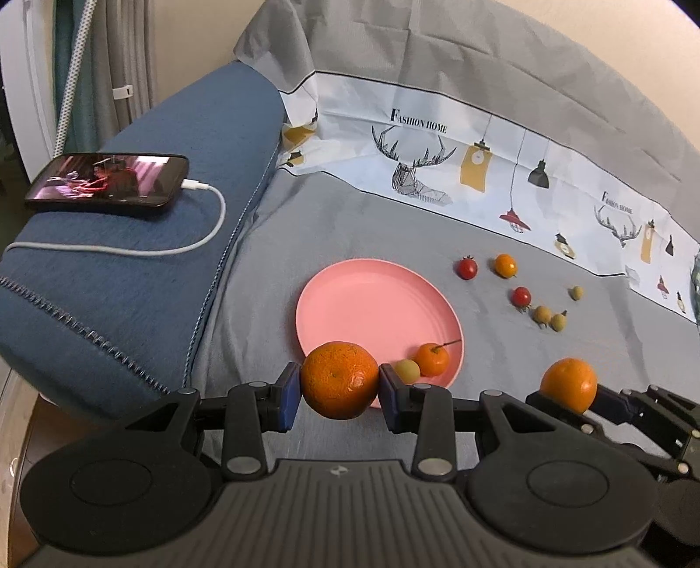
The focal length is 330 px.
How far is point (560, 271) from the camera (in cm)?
54.3
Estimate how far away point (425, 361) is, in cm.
34.3
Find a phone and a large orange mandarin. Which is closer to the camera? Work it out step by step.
Phone: pixel (110, 181), depth ≈ 21.5 cm
Large orange mandarin: pixel (339, 379), depth ≈ 12.9 cm
Comparison: 12.9 < 21.5
Closer to the camera: large orange mandarin
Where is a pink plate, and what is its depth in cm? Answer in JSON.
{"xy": [372, 302], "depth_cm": 40.2}
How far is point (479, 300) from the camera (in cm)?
45.4
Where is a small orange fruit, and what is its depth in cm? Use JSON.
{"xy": [432, 358], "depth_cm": 34.1}
